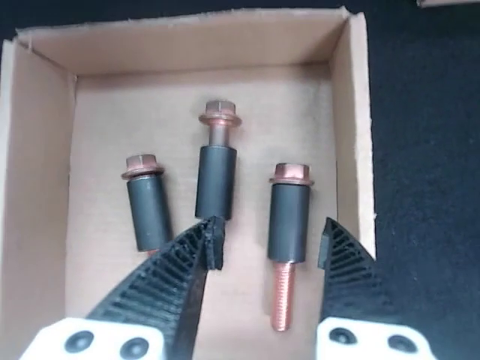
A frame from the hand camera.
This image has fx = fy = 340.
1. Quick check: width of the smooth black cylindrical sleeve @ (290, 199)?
roughly 1.7 cm
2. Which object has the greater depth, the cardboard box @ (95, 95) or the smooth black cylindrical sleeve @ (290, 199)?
The cardboard box is the more distant one.
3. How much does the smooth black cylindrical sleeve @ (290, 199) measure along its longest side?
Somewhere around 3.3 cm.
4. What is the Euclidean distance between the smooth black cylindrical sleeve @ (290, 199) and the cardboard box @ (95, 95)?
Around 11.7 cm, point to point.
